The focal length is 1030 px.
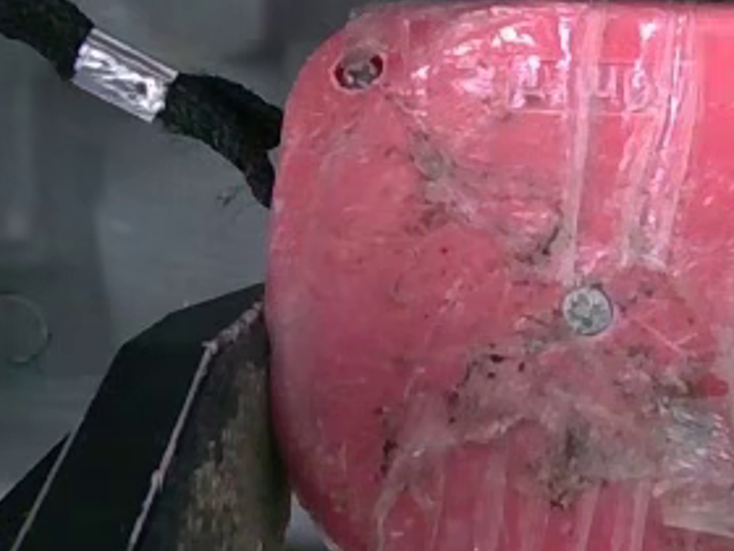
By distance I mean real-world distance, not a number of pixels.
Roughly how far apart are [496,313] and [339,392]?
14 millimetres

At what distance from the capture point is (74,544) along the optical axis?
0.207 ft

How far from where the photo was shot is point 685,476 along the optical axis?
0.078m

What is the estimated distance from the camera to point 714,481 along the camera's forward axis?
7.8 centimetres

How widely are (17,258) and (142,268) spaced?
0.012 m

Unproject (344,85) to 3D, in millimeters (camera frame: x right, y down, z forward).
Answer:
(-2, -16, 88)

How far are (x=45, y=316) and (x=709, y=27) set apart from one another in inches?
2.76

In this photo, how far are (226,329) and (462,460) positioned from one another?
0.070 feet

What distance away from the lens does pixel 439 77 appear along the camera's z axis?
8.6cm

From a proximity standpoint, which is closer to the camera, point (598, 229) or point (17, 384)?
point (598, 229)

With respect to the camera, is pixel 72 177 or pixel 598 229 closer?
pixel 598 229

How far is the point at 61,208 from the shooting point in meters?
0.103

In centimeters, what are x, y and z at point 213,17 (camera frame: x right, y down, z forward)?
(-1.4, -2.4, 9.8)

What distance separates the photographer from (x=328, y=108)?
88 millimetres

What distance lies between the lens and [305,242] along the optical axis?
87 millimetres

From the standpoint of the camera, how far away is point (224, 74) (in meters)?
0.100

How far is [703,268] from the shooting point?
0.263 ft

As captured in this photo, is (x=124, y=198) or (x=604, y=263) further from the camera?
(x=124, y=198)

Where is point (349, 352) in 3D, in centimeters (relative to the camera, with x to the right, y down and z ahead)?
(-0.1, 0.6, 8.5)

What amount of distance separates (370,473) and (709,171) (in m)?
0.037
